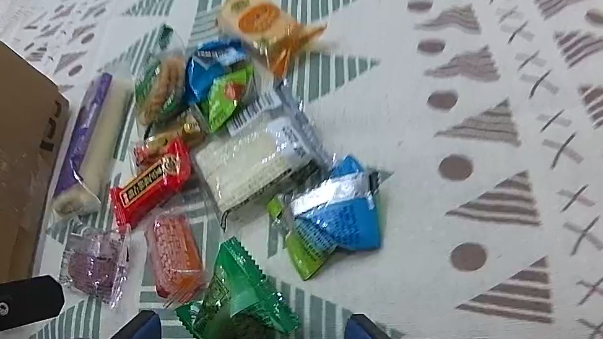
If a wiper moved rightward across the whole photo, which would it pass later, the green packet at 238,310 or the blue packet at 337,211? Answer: the blue packet
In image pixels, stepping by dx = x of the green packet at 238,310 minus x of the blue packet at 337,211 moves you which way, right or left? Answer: left
